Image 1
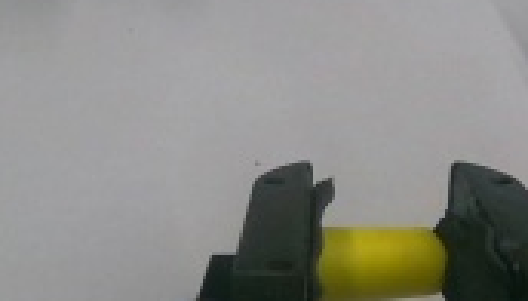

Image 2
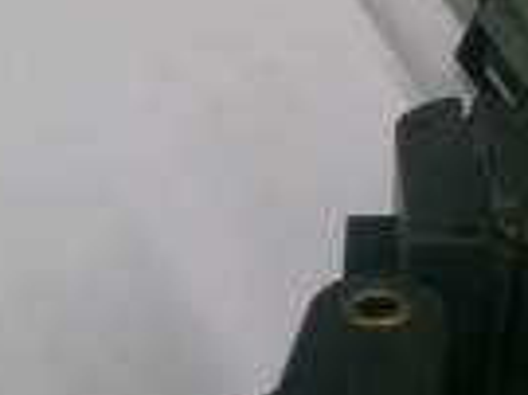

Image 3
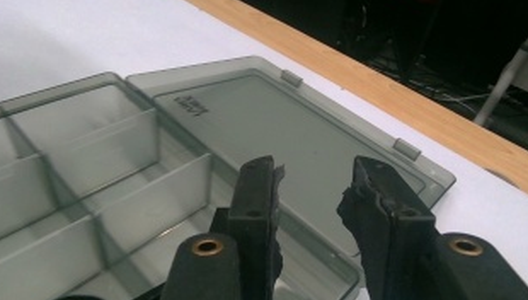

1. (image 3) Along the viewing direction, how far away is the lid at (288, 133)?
0.281 metres
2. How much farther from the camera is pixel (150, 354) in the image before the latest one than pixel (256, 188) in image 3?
0.065 metres
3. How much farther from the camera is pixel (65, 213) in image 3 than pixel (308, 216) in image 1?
0.106 metres
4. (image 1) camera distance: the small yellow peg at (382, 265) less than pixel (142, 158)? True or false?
true
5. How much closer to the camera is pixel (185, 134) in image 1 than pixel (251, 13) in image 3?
0.334 metres
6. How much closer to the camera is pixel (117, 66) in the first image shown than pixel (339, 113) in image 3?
0.130 metres
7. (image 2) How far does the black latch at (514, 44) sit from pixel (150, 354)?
0.091 metres
